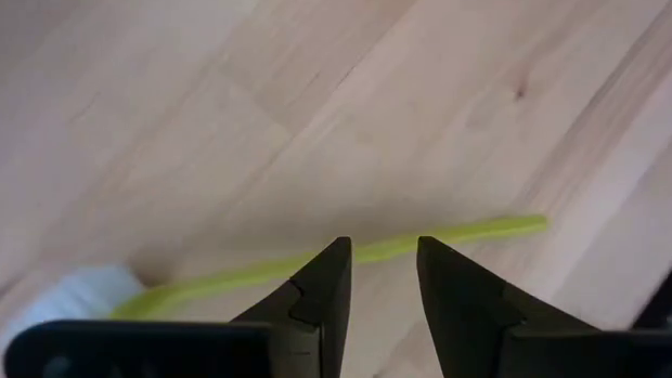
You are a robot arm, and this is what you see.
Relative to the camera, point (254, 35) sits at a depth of 143 millimetres.
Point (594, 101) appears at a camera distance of 169 millimetres.
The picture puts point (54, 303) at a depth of 133 millimetres.
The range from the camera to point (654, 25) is 173 millimetres.
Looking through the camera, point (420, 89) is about 155 millimetres away.
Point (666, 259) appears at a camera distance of 177 millimetres.
